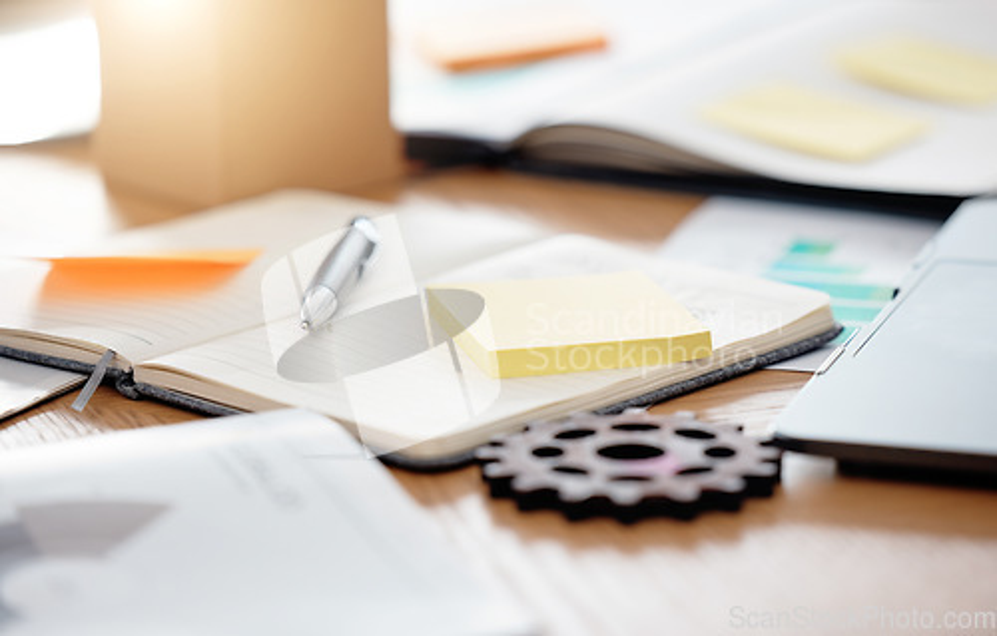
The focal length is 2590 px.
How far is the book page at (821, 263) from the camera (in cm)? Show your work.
Opposite edges: (663, 243), (926, 243)
True size across the line of sight ~ 10.9 cm
Size in pixels = 926 - 663 = 263 px
Distance = focal length * true size / size in pixels = 2590 * 10.9 / 263 = 107.3 cm
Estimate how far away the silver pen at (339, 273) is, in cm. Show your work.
Opposite edges: (374, 223), (301, 327)
True size across the line of sight ~ 4.6 cm
Size in pixels = sqrt((374 - 301)**2 + (327 - 223)**2) = 127 px
Distance = focal length * true size / size in pixels = 2590 * 4.6 / 127 = 93.8 cm
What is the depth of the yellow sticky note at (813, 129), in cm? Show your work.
Opposite edges: (703, 110), (924, 127)
True size across the line of sight ~ 10.3 cm
Size in pixels = sqrt((924 - 703)**2 + (127 - 110)**2) = 222 px
Distance = focal length * true size / size in pixels = 2590 * 10.3 / 222 = 120.2 cm
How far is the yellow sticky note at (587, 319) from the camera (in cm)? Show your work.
Opposite edges: (447, 334), (691, 314)
True size across the line of sight ~ 8.3 cm
Size in pixels = sqrt((691 - 447)**2 + (334 - 314)**2) = 245 px
Distance = focal length * true size / size in pixels = 2590 * 8.3 / 245 = 87.7 cm
